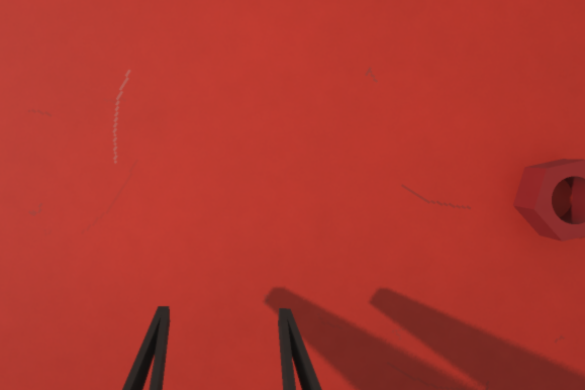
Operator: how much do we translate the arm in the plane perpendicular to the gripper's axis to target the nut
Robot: right 0.081 meters; up 0.011 meters
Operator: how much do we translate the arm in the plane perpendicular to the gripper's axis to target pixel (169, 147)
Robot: left 0.015 meters; up 0.020 meters
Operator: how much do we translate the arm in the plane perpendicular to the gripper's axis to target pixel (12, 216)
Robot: left 0.056 meters; up 0.005 meters
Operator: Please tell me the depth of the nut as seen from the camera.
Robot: 0.145 meters
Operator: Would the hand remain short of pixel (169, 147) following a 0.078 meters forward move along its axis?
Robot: no
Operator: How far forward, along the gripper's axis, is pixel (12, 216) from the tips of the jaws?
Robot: 0.029 meters
